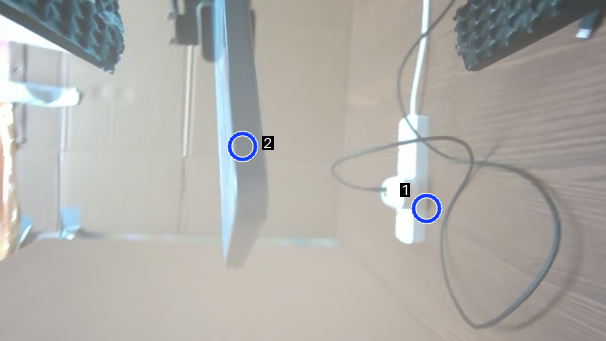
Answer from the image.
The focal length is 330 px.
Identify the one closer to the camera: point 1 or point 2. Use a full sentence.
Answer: Between point 1 and point 2, the one more in the foreground is point 2.
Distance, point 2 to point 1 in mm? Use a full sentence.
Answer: The direct distance between point 2 and point 1 works out to 496 mm.
